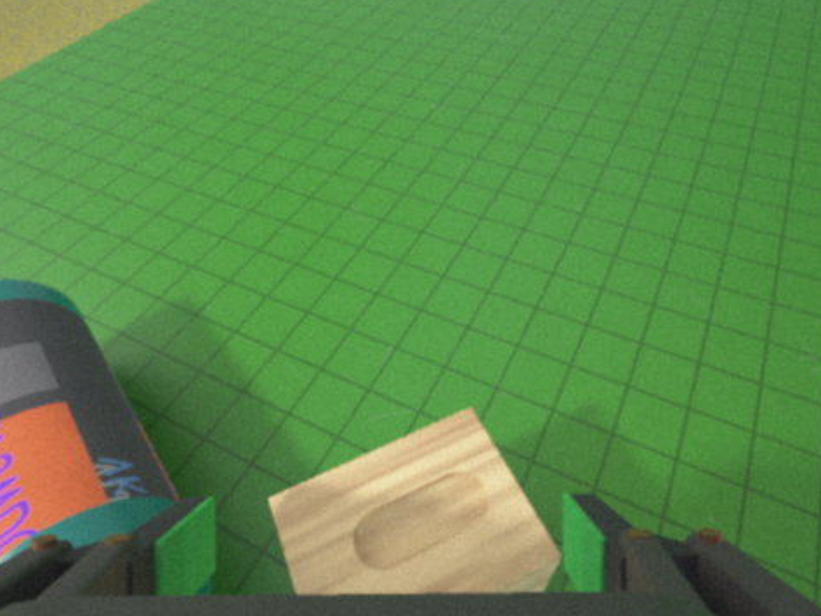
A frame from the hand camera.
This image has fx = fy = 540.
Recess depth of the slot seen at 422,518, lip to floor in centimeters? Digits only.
0.4
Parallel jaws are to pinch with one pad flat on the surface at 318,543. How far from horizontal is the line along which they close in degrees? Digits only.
90
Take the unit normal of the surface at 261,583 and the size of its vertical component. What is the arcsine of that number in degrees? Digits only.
90
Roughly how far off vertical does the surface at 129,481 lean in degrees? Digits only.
37
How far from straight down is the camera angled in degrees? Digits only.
40
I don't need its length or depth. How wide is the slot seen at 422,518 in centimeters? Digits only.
1.9
